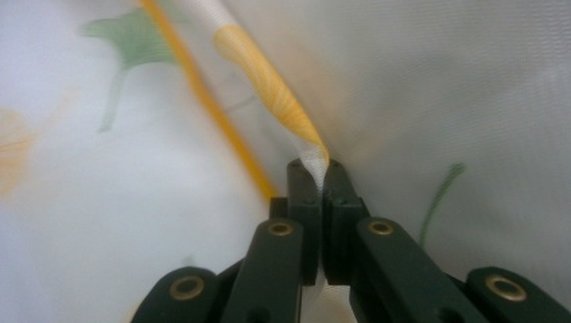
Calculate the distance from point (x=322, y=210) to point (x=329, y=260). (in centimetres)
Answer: 1.3 cm
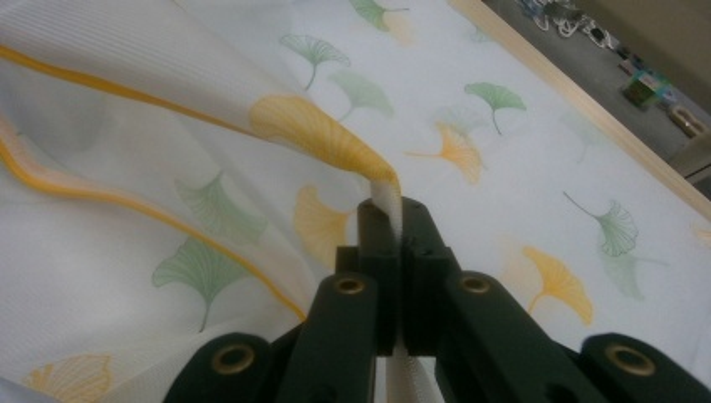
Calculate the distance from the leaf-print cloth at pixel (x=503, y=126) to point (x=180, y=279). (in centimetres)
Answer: 26.0 cm
